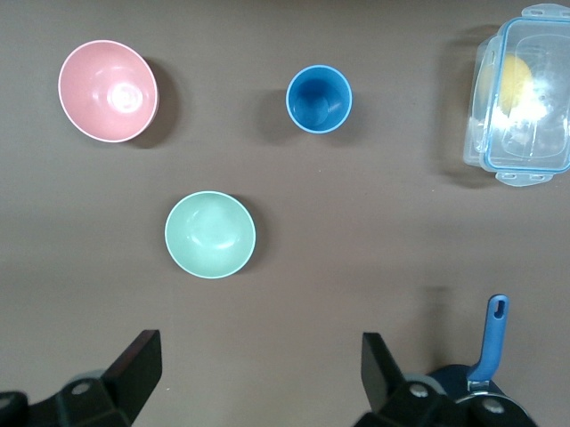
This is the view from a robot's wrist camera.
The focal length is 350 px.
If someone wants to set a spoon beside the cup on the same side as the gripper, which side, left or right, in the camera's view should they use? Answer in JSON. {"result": "left"}
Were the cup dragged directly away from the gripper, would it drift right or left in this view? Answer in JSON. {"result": "right"}
